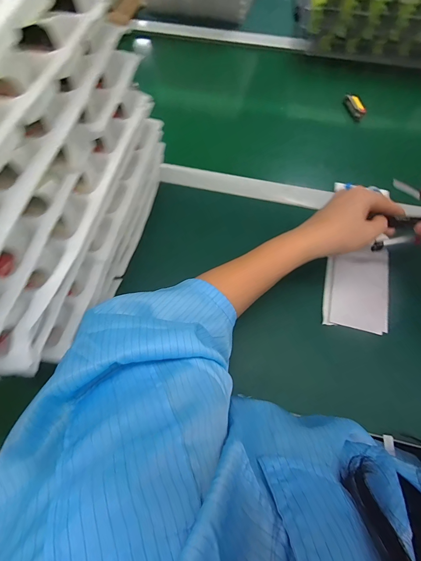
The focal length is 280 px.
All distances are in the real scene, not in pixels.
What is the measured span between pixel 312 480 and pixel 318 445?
0.039 metres

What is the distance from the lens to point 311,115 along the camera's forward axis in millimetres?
736

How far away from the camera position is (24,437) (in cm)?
19.8

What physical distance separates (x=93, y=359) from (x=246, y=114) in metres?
0.498

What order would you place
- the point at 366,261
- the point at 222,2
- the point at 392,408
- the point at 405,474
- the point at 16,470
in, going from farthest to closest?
the point at 222,2 → the point at 366,261 → the point at 392,408 → the point at 405,474 → the point at 16,470

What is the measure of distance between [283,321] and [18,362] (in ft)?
0.975

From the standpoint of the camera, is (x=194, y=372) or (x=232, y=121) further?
(x=232, y=121)

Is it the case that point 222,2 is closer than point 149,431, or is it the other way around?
point 149,431

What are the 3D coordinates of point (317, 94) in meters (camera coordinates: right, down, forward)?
(0.263, -0.457, 0.691)

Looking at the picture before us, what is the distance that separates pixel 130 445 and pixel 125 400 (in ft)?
0.095

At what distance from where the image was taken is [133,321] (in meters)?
0.226

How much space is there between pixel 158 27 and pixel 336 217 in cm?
72.8

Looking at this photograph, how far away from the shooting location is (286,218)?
43.9 centimetres

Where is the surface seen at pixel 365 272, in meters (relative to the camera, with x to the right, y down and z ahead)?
(0.214, -0.011, 0.389)

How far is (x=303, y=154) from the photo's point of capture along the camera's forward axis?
0.496m

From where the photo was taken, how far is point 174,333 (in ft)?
0.705

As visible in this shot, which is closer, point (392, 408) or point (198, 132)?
point (392, 408)

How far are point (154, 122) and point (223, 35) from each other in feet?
1.706

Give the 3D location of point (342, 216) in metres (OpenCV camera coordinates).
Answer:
(0.139, -0.067, 0.296)

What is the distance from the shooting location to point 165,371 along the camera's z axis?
21.0 cm

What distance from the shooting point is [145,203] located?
0.398 metres

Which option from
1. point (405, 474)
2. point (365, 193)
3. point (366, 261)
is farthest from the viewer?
point (366, 261)

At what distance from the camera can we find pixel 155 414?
6.98 inches
